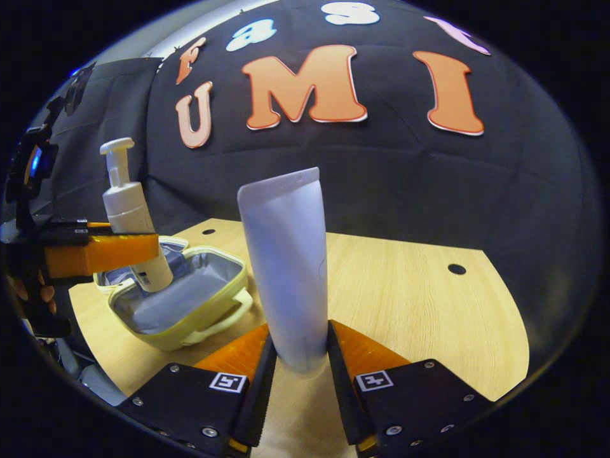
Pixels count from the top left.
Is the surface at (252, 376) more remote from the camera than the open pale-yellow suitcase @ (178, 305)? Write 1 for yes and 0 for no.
0

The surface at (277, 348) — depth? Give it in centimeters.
10.6

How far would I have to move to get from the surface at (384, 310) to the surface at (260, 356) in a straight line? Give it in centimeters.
30.5

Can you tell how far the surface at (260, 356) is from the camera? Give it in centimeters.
9.1

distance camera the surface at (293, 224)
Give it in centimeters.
8.0

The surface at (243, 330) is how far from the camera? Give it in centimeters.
29.5

